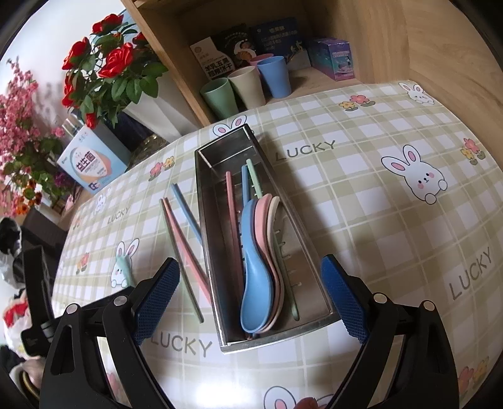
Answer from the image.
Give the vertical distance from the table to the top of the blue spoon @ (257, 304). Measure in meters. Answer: It reaches 0.036 metres.
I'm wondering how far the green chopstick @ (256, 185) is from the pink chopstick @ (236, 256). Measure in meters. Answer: Roughly 0.096 metres.
